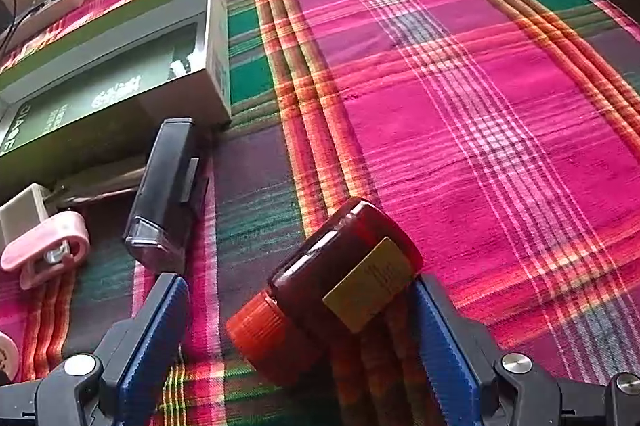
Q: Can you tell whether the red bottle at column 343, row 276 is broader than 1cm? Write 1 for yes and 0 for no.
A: 1
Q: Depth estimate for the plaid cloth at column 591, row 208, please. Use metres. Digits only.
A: 0.126
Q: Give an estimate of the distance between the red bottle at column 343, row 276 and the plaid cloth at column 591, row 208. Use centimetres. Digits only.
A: 10.0
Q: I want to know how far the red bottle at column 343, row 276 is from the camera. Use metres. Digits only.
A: 0.111
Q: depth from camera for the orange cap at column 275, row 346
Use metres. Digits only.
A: 0.110
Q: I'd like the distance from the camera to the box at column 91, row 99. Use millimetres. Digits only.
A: 279
